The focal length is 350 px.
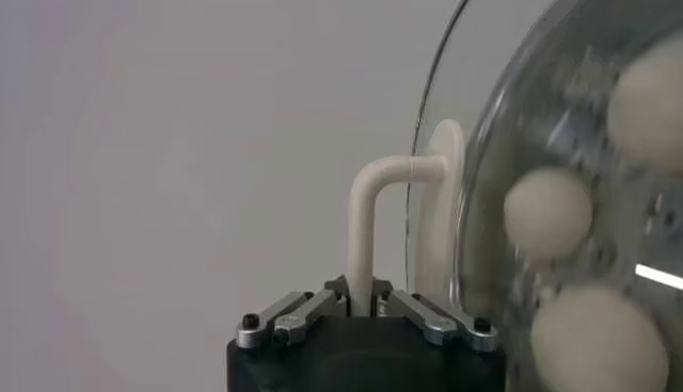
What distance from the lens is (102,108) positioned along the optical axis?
48.3cm

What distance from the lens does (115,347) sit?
1.677 feet

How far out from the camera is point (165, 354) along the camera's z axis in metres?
0.512

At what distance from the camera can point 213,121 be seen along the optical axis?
1.613ft

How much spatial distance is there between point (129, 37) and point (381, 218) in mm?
431

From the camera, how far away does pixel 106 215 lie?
1.635ft

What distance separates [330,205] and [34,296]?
1.474ft

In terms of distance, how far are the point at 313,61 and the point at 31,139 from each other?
0.405m

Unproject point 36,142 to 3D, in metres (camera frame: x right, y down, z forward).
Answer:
(-0.428, -0.079, 0.482)

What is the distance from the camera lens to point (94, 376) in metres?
0.513

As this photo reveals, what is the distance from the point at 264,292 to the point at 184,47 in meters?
0.362

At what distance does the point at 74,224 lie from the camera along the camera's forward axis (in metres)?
0.497

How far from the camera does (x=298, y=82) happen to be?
1.603 ft

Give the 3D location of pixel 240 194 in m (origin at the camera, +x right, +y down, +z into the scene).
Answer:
(-0.149, -0.007, 0.500)

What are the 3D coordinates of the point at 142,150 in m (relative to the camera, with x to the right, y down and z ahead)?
(-0.286, -0.069, 0.492)

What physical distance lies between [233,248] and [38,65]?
36.1cm

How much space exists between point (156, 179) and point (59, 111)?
159 mm

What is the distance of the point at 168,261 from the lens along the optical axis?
507mm
